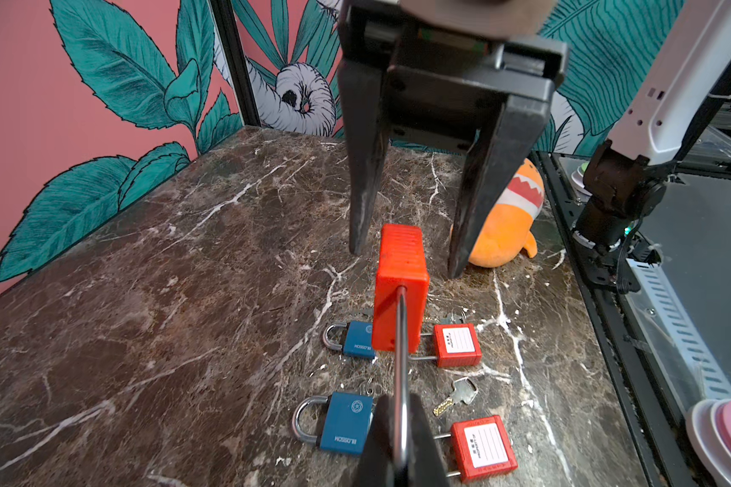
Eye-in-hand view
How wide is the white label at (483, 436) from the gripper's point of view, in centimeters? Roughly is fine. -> Approximately 3cm.
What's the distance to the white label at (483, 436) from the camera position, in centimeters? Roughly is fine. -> Approximately 25cm.
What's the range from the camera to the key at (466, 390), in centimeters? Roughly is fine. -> Approximately 29cm.
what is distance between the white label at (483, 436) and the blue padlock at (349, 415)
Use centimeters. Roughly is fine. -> Approximately 12cm.
